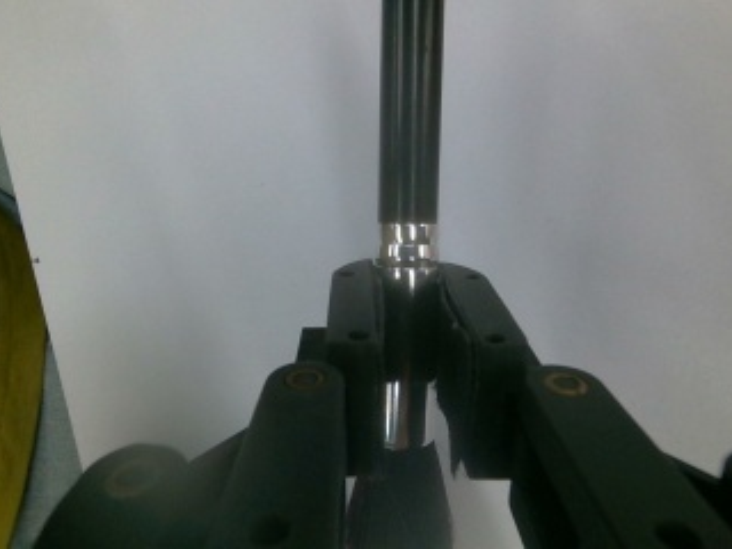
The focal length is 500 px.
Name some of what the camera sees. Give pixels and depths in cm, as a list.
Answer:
- brush (408, 170): 8.4 cm

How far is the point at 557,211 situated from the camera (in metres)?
0.16

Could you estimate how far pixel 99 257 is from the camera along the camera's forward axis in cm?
18.0

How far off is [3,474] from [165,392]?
12.2cm

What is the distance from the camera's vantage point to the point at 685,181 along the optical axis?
0.16 meters

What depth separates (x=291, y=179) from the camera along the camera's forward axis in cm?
17.4

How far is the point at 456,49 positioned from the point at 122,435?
7.03 inches

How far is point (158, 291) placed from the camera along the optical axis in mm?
177

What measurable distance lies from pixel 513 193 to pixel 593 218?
2.7 cm

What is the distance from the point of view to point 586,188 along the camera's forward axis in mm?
162

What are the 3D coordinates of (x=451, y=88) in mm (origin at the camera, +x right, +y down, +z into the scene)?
(29, -64, 169)

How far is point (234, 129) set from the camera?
178 mm

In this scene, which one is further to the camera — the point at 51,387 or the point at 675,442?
the point at 51,387

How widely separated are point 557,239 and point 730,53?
8.1 centimetres

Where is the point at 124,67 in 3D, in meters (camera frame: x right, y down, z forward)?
(-0.091, -0.078, 0.185)

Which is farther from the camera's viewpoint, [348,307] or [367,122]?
[367,122]

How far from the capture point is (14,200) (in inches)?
10.79

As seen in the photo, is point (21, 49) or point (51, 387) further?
point (51, 387)
